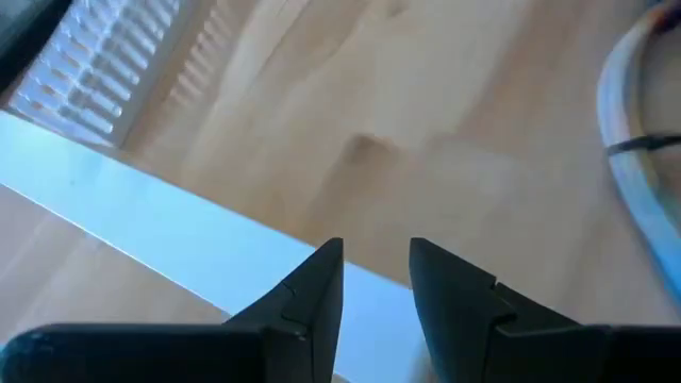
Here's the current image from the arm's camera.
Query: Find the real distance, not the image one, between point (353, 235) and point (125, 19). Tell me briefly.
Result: ~24.1 centimetres
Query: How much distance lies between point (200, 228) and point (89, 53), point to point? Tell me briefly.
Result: That's roughly 19.3 centimetres.
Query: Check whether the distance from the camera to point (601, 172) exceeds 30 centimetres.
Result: no
